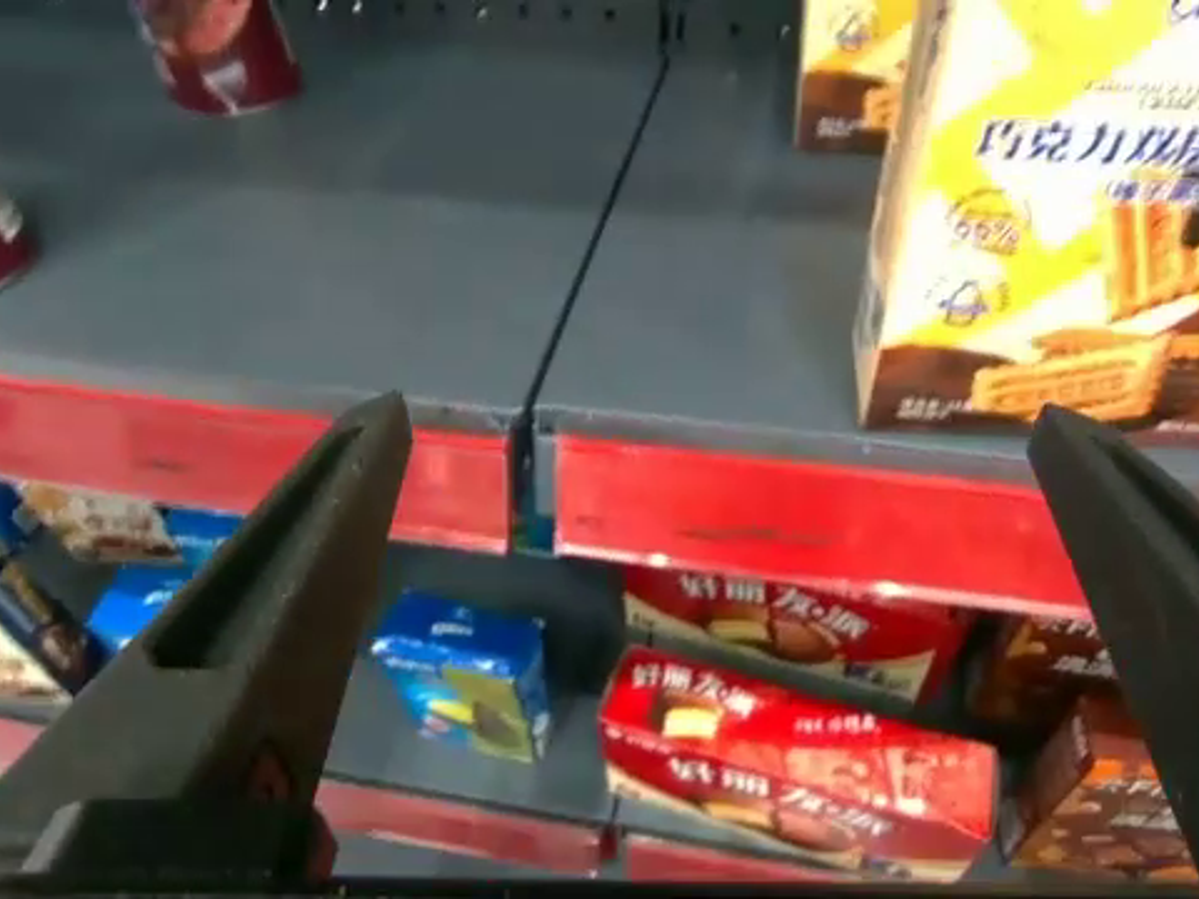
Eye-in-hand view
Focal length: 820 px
**If a strip of tape covers one side edge of the picture far enough to hide the blue pack at pixel (458, 650) but not the red pack at pixel (863, 790), which edge is it on: left or right?**
Left.

**Slicing the image top to bottom at a point between the red pack at pixel (863, 790) and the blue pack at pixel (458, 650), would the red pack at pixel (863, 790) be in the left or right half?**
Right.

